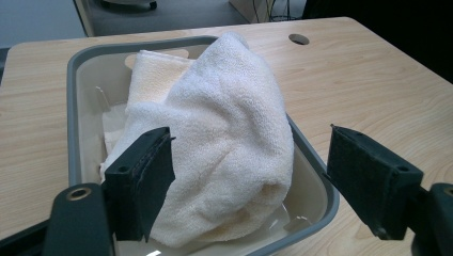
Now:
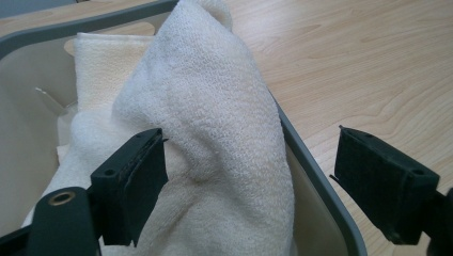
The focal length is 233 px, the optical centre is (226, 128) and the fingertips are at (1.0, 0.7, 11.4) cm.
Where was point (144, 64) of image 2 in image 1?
[194, 71]
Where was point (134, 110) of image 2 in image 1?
[195, 91]
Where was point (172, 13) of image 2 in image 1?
[217, 41]
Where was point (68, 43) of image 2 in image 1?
[129, 58]
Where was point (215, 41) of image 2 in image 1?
[249, 56]
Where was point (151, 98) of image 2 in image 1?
[208, 84]
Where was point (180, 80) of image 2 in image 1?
[227, 75]
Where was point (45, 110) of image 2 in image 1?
[97, 105]
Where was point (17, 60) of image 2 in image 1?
[93, 64]
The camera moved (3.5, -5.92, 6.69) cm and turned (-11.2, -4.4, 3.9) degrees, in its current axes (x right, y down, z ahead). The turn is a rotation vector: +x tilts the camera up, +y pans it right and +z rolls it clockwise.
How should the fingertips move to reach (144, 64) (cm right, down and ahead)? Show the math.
In image 1: (194, 71)
Lens distortion: small
With the camera's turn undone = (194, 71) rotated by (11.2, 4.4, -3.9) degrees = (205, 22)
Shift in x = 205 − 144 = 61 px
Pixels from centre = 205 − 226 = -21 px
Depth = (focal length × move right − pixels from centre × move ahead) / shift = (233 × 3.5 − (-21) × 6.69) / 61 = (815.5 − (-140.49)) / 61 = 955.99 / 61 = 15.7 cm
Right of the camera = (x − centre x) × depth / focal length = (144 − 226) × 15.7 / 233 = -5.5 cm
Down from the camera = (y − centre y) × depth / focal length = (64 − 128) × 15.7 / 233 = -4.3 cm
From the fingertips = (right, down, depth) − fingertips = (-5.5, -4.3, 15.7) − (1.0, 0.7, 11.4) = (-6.5, -5.0, 4.3) cm
Is that point where the fingertips would close? no
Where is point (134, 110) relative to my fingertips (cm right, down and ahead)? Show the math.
In image 1: (195, 91)
Lens distortion: small
With the camera's turn undone = (195, 91) rotated by (11.2, 4.4, -3.9) degrees = (208, 44)
Shift in x = 208 − 134 = 74 px
Pixels from centre = 208 − 226 = -18 px
Depth = (focal length × move right − pixels from centre × move ahead) / shift = (233 × 3.5 − (-18) × 6.69) / 74 = (815.5 − (-120.42)) / 74 = 935.92 / 74 = 12.6 cm
Right of the camera = (x − centre x) × depth / focal length = (134 − 226) × 12.6 / 233 = -5.0 cm
Down from the camera = (y − centre y) × depth / focal length = (110 − 128) × 12.6 / 233 = -1.0 cm
From the fingertips = (right, down, depth) − fingertips = (-5.0, -1.0, 12.6) − (1.0, 0.7, 11.4) = (-6.0, -1.7, 1.2) cm
Is that point where the fingertips would close? no
